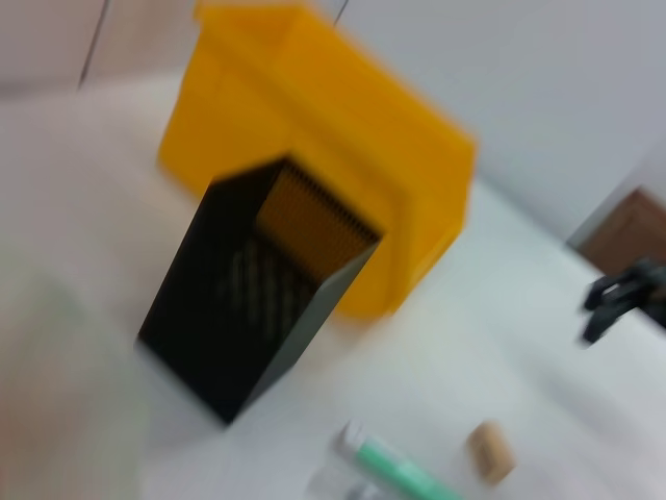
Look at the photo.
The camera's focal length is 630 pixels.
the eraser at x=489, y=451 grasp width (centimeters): 2.7
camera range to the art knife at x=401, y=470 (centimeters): 40.8
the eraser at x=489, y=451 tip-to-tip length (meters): 0.040
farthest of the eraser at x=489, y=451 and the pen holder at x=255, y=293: eraser
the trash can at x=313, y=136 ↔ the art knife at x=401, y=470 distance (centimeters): 22.4
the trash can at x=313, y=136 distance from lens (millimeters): 422
